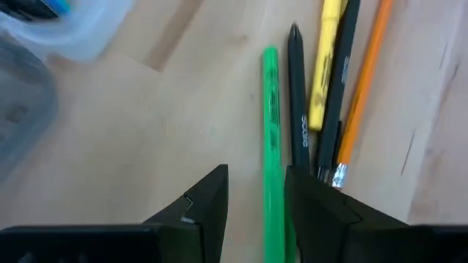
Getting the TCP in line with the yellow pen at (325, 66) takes 48mm to the right and 44mm up.
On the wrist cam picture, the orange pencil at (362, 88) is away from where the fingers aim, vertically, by 30mm up.
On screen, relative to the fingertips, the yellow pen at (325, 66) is higher.
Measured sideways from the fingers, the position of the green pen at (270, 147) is 10mm to the right.
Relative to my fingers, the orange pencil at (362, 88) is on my right.
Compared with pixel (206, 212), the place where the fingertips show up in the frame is higher.
